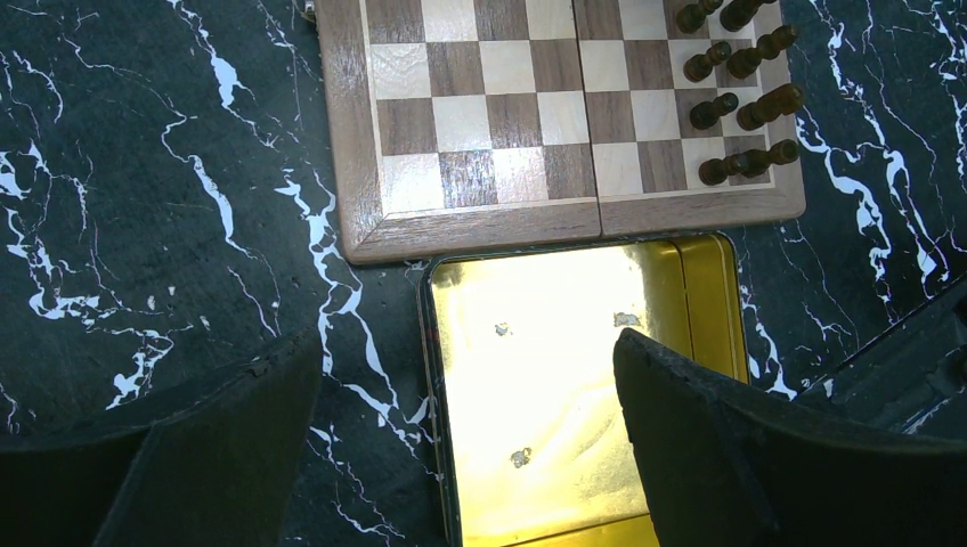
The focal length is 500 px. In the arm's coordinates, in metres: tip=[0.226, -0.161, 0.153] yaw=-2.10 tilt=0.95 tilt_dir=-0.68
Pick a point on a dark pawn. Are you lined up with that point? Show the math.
Dark pawn: pixel (703, 63)
Going straight down, the gripper lands at: (429, 326)
Gap right in the picture ≈ 0.159 m
Gap up in the picture ≈ 0.152 m
Picture right, in the arm's axes = (cos(yaw), sin(yaw)) = (cos(-2.10), sin(-2.10)) = (-0.505, -0.863)
Picture up, in the arm's axes = (-sin(yaw), cos(yaw)) = (0.863, -0.505)
Move = gap right × picture right + gap up × picture up = 0.159 × (-0.505, -0.863) + 0.152 × (0.863, -0.505) = (0.051, -0.214) m
Target = tip + move = (0.226, -0.161) + (0.051, -0.214) = (0.277, -0.375) m
Length of the move = √(0.051² + (-0.214)²) = 0.220 m
Lined up (within 0.02 m)? 0.220 ≥ 0.02, so no
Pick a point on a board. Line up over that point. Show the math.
Board: pixel (514, 141)
Going straight down, the gripper lands at: (429, 326)
Gap right in the picture ≈ 0.049 m
Gap up in the picture ≈ 0.100 m
Picture right, in the arm's axes = (cos(yaw), sin(yaw)) = (cos(-2.10), sin(-2.10)) = (-0.505, -0.863)
Picture up, in the arm's axes = (-sin(yaw), cos(yaw)) = (0.863, -0.505)
Move = gap right × picture right + gap up × picture up = 0.049 × (-0.505, -0.863) + 0.100 × (0.863, -0.505) = (0.062, -0.093) m
Target = tip + move = (0.226, -0.161) + (0.062, -0.093) = (0.288, -0.254) m
Length of the move = √(0.062² + (-0.093)²) = 0.112 m
Lined up to begin with (within 0.02 m)? 0.112 ≥ 0.02, so no
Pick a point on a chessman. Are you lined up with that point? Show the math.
Chessman: pixel (747, 164)
Going straight down, the gripper lands at: (429, 326)
Gap right in the picture ≈ 0.175 m
Gap up in the picture ≈ 0.089 m
Picture right, in the arm's axes = (cos(yaw), sin(yaw)) = (cos(-2.10), sin(-2.10)) = (-0.505, -0.863)
Picture up, in the arm's axes = (-sin(yaw), cos(yaw)) = (0.863, -0.505)
Move = gap right × picture right + gap up × picture up = 0.175 × (-0.505, -0.863) + 0.089 × (0.863, -0.505) = (-0.012, -0.196) m
Target = tip + move = (0.226, -0.161) + (-0.012, -0.196) = (0.214, -0.357) m
Length of the move = √((-0.012)² + (-0.196)²) = 0.196 m
Lined up (within 0.02 m)? 0.196 ≥ 0.02, so no
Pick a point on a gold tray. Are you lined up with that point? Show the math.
Gold tray: pixel (525, 316)
Going straight down, the gripper lands at: (429, 326)
Gap right in the picture ≈ 0.062 m
Gap up in the picture ≈ 0.004 m
Picture right, in the arm's axes = (cos(yaw), sin(yaw)) = (cos(-2.10), sin(-2.10)) = (-0.505, -0.863)
Picture up, in the arm's axes = (-sin(yaw), cos(yaw)) = (0.863, -0.505)
Move = gap right × picture right + gap up × picture up = 0.062 × (-0.505, -0.863) + 0.004 × (0.863, -0.505) = (-0.028, -0.056) m
Target = tip + move = (0.226, -0.161) + (-0.028, -0.056) = (0.198, -0.217) m
Length of the move = √((-0.028)² + (-0.056)²) = 0.063 m
Lined up (within 0.02 m)? 0.063 ≥ 0.02, so no
